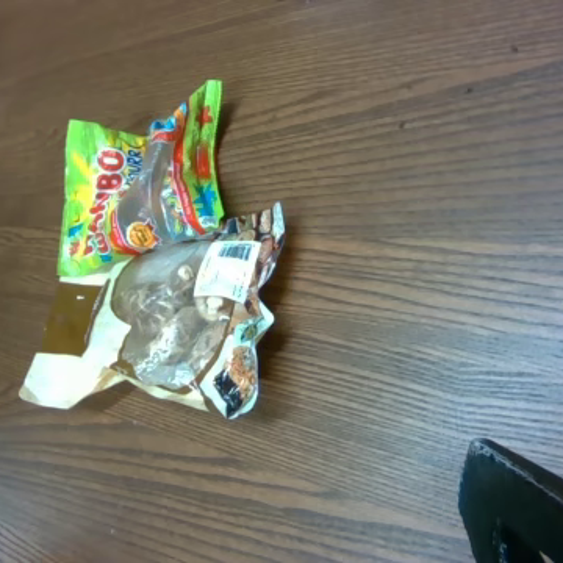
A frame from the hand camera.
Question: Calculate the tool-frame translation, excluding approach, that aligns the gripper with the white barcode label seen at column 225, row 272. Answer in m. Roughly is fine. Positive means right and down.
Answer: (0.01, 0.07)

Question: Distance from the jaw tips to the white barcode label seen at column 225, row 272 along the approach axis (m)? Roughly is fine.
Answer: 0.25

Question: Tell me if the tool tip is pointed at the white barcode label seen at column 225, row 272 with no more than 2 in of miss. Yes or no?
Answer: No

